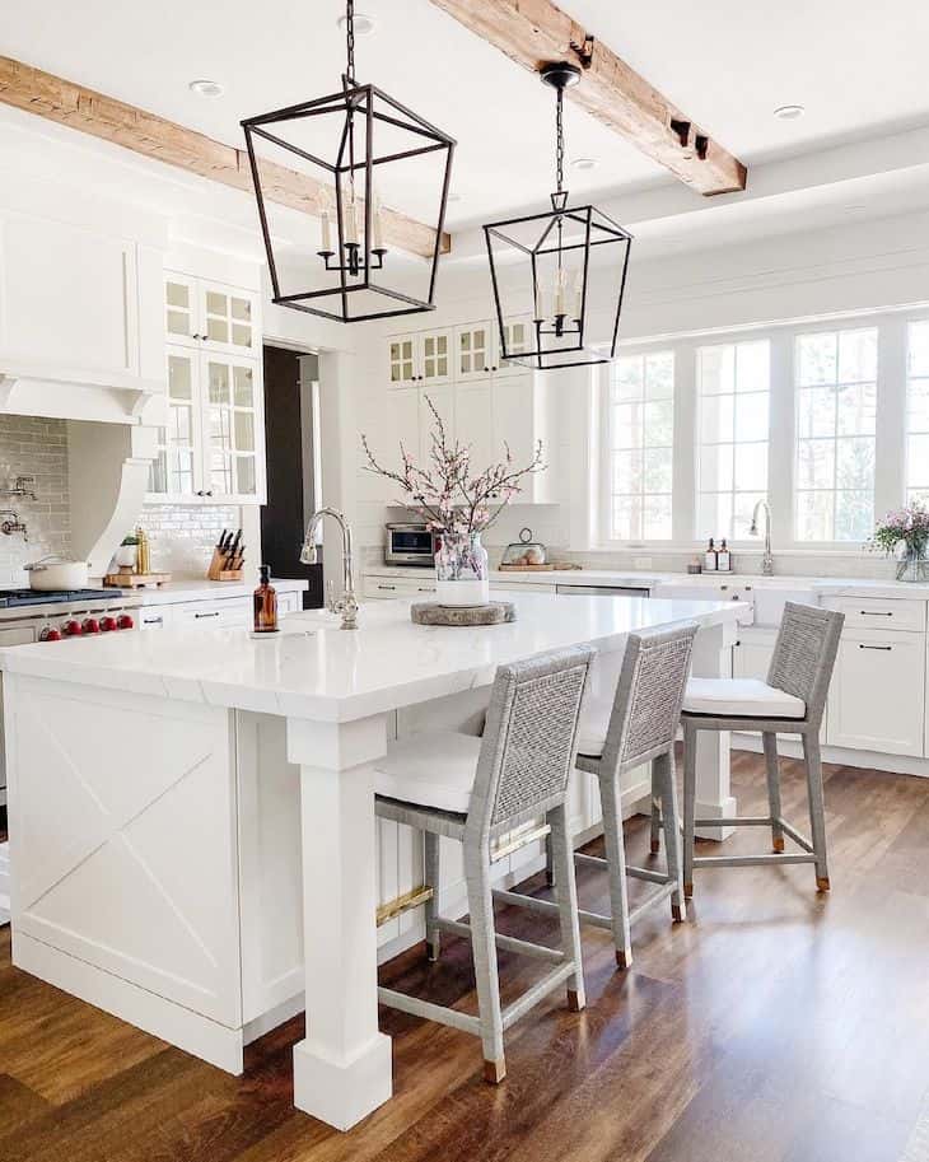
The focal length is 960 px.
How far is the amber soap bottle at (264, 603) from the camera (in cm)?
286.3
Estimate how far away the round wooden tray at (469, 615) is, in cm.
314.3
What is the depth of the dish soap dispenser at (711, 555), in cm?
569.1
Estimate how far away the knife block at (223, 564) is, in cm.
557.8
